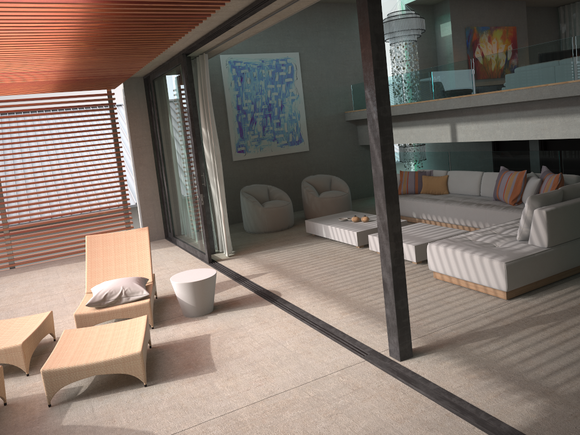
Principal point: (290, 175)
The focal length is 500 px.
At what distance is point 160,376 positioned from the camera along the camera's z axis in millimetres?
3867

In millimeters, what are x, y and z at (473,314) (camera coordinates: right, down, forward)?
(1592, 1201, 4336)

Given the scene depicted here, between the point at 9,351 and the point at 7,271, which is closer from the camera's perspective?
the point at 9,351

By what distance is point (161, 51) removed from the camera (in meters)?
5.62

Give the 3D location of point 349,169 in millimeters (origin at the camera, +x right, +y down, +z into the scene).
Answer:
(1311, -142, 11086)

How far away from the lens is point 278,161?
1027cm

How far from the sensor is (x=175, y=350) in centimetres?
430

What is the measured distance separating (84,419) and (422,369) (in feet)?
7.66

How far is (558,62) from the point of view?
6736 mm

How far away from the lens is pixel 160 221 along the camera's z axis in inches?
362

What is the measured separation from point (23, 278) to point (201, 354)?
179 inches

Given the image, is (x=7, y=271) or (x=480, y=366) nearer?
(x=480, y=366)

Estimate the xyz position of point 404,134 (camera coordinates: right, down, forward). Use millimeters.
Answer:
(2237, -803, 9810)

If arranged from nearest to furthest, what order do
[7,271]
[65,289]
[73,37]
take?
1. [73,37]
2. [65,289]
3. [7,271]

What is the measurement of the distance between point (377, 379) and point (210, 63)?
733cm

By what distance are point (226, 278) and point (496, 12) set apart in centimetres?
999

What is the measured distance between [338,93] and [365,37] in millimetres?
7493

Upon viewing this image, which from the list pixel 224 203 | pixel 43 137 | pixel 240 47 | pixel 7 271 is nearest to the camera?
pixel 224 203

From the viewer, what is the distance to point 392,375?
137 inches

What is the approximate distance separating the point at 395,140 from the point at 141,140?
491cm

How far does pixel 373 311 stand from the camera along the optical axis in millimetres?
4636

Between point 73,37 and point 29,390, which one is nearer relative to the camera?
point 29,390

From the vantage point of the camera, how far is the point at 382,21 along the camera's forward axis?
346 cm
